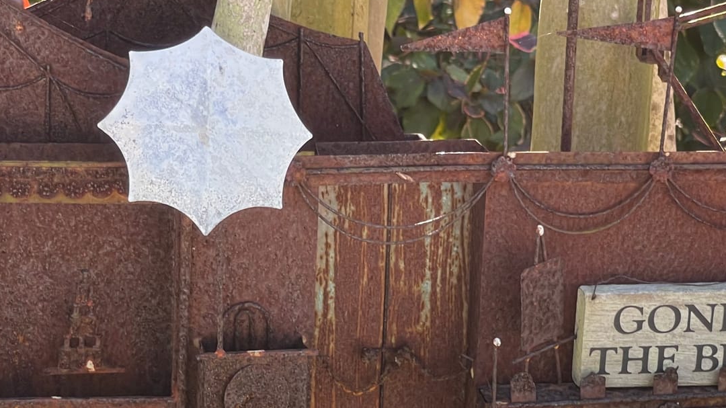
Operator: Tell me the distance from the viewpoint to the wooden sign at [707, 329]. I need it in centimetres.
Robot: 134.3
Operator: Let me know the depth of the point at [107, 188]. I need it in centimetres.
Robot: 125.7
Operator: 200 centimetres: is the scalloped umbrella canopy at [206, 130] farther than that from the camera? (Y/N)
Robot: N
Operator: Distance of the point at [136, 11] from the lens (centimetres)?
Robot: 137.1
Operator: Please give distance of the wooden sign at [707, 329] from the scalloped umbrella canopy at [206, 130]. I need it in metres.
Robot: 0.385
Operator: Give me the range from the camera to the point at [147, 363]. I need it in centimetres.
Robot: 133.4
